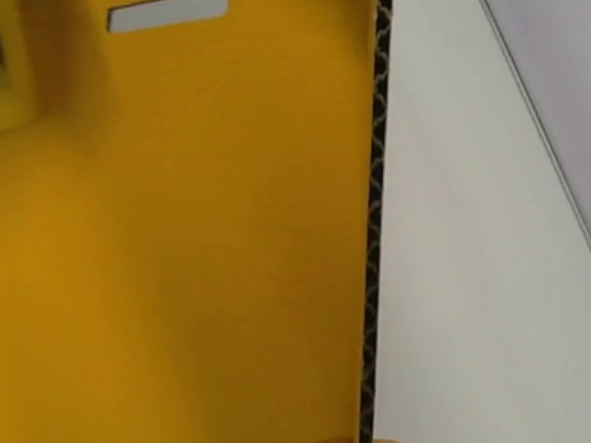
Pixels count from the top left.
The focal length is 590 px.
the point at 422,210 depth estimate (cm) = 36.8
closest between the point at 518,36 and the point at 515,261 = point at 515,261
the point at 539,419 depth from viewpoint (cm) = 37.5
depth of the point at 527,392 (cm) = 37.5
